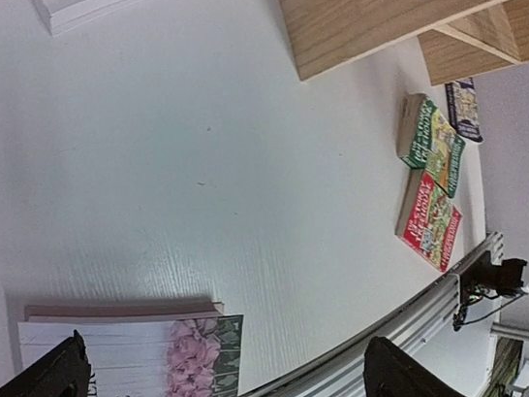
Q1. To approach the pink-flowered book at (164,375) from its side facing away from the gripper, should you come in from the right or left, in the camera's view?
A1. left

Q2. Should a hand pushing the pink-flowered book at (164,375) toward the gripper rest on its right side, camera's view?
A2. no

